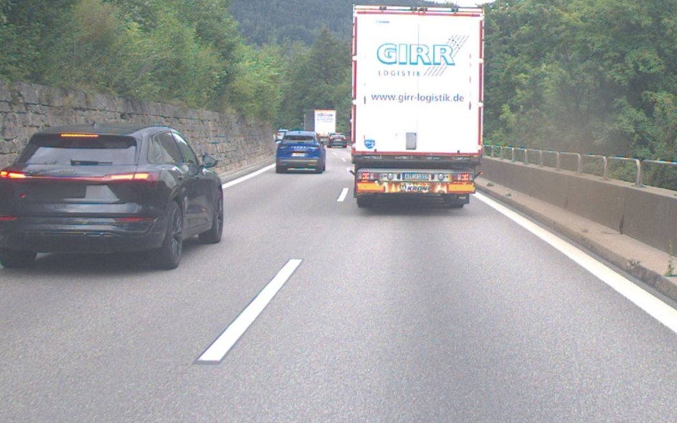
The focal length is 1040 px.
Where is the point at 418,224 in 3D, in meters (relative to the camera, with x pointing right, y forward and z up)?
(1.45, 19.00, -0.23)

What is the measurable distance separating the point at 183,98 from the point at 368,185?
14684 mm

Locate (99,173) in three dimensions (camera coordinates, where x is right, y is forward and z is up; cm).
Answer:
(-237, 1069, 37)

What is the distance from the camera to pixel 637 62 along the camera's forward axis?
3811 centimetres

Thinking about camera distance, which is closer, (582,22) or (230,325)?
(230,325)

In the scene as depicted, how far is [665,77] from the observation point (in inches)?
1513

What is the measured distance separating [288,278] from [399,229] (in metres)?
6.55

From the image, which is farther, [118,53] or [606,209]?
[118,53]

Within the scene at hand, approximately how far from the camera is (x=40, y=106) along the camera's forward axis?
19.0m

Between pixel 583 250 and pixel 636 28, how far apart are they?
28.2 meters

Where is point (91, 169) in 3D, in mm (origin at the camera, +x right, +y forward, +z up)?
(-2410, 10587, 403)

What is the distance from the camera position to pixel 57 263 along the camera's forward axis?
10.7 m

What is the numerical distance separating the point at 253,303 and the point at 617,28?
31.9m

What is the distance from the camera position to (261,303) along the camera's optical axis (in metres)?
9.98

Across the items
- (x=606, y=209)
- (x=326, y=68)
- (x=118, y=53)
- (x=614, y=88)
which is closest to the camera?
(x=606, y=209)

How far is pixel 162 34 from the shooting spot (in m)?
30.0

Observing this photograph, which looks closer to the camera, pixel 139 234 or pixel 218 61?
pixel 139 234

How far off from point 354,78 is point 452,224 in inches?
123

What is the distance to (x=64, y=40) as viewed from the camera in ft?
65.6

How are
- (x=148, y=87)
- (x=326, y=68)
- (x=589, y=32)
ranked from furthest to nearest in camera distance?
(x=589, y=32) → (x=148, y=87) → (x=326, y=68)

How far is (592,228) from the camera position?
16.6 metres

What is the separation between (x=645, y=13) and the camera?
3668cm

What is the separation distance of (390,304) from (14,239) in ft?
12.4
